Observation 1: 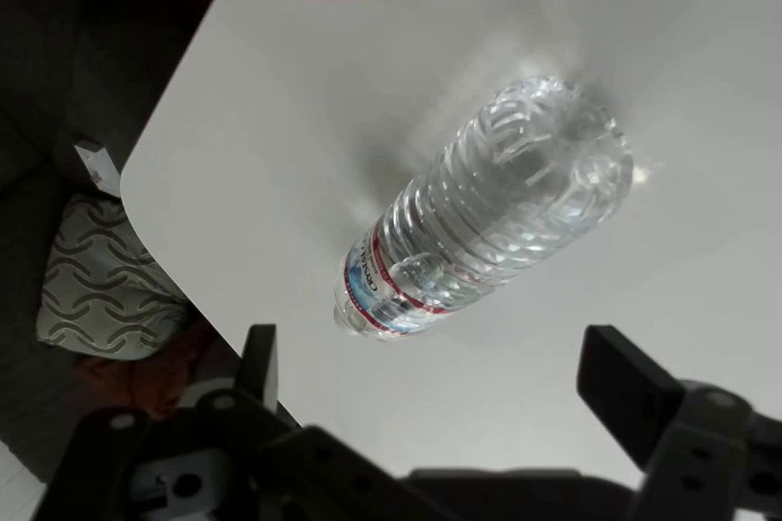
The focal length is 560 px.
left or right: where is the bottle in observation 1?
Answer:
Right.
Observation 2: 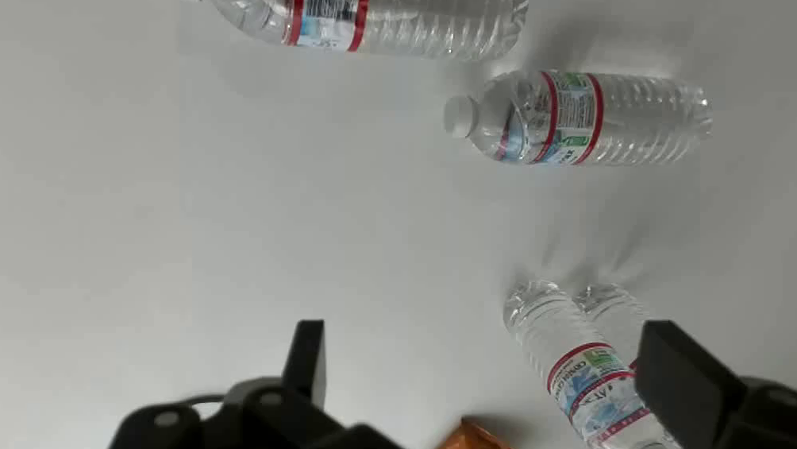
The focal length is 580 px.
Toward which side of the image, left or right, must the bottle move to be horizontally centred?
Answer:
Left.
